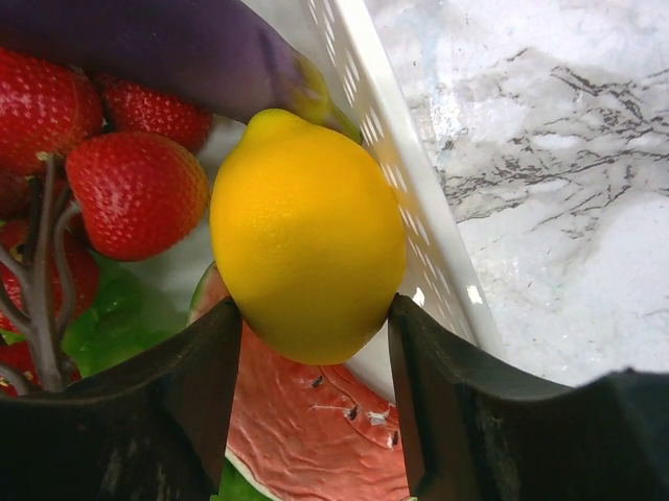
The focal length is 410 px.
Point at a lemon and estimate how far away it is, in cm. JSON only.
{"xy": [308, 235], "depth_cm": 11.3}
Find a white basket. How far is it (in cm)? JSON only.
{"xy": [392, 137], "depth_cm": 9.2}
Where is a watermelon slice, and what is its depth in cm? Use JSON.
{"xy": [315, 428], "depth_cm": 17.2}
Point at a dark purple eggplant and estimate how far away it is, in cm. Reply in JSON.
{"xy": [158, 47], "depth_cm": 10.6}
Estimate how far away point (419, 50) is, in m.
0.161
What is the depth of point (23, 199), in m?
0.127
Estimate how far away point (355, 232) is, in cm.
11.6
